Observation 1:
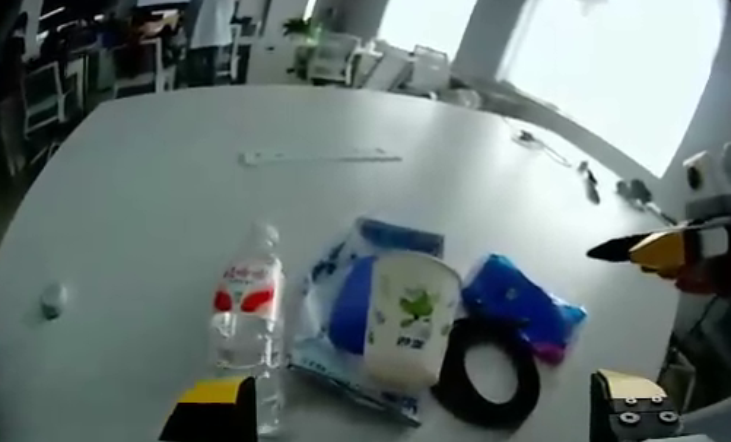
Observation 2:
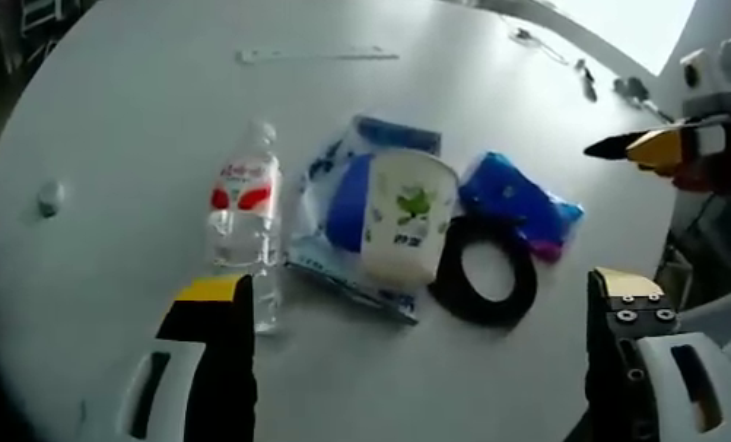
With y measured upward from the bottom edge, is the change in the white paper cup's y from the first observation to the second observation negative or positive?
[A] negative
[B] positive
B
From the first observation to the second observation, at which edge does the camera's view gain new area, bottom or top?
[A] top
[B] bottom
B
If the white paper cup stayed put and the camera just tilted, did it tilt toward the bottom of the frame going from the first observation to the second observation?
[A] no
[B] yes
B
